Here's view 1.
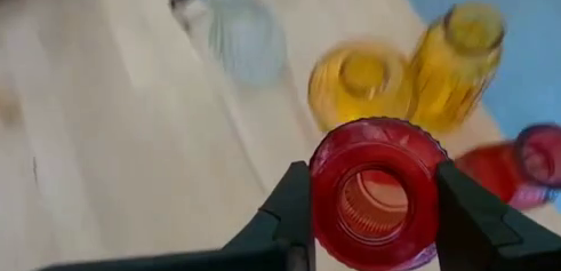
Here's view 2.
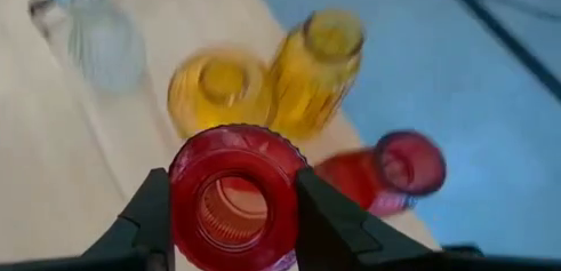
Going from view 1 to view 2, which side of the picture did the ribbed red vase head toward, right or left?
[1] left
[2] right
1
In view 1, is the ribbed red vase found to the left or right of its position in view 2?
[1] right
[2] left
1
